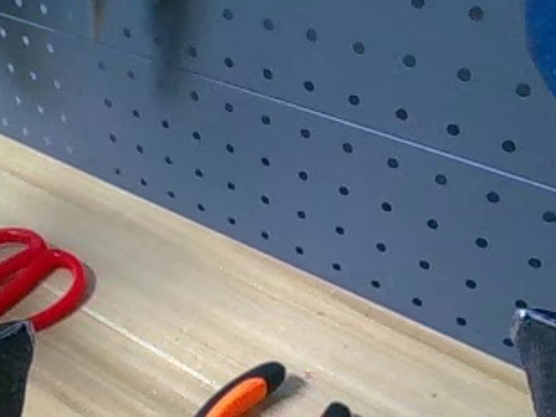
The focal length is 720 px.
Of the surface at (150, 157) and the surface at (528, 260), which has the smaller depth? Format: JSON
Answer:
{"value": "surface at (528, 260)"}
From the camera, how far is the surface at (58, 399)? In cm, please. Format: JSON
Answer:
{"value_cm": 32.3}
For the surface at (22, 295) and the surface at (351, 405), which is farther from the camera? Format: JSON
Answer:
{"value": "surface at (22, 295)"}
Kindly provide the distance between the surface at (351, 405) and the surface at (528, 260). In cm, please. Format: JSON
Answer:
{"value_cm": 10.2}
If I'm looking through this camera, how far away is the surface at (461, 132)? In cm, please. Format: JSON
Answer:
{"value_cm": 31.4}
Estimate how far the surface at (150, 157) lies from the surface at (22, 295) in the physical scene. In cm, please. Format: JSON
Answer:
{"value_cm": 11.7}
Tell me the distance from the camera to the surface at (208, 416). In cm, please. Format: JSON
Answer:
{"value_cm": 30.0}
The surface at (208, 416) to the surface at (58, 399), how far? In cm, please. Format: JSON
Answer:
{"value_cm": 7.8}
